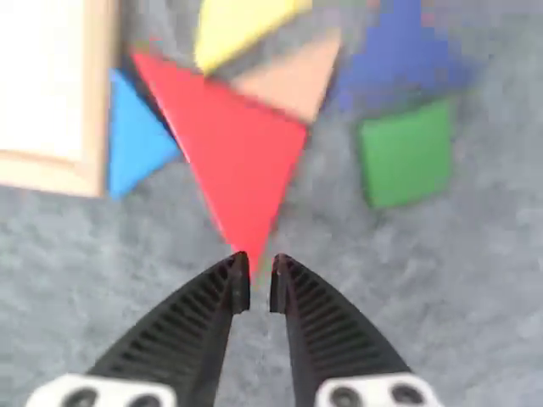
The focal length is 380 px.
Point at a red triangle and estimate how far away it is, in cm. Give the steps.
Position in the image: (242, 147)
Edges: (191, 164), (285, 116)
Apparent span = √((285 - 191)² + (164 - 116)²) = 106 px
True span ≈ 4.3 cm
Depth = focal length × true span / apparent span = 380 × 4.3 / 106 = 15.4 cm
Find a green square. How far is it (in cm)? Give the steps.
Position in the image: (404, 147)
Edges: (361, 164), (450, 146)
Apparent span = √((450 - 361)² + (164 - 146)²) = 91 px
True span ≈ 4.1 cm
Depth = focal length × true span / apparent span = 380 × 4.1 / 91 = 17.1 cm
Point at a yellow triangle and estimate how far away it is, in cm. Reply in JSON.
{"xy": [232, 25], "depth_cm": 14.5}
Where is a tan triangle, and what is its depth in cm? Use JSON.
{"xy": [291, 84], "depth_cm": 15.5}
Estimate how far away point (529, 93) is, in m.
0.177
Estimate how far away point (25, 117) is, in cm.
14.7
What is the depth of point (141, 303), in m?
0.179
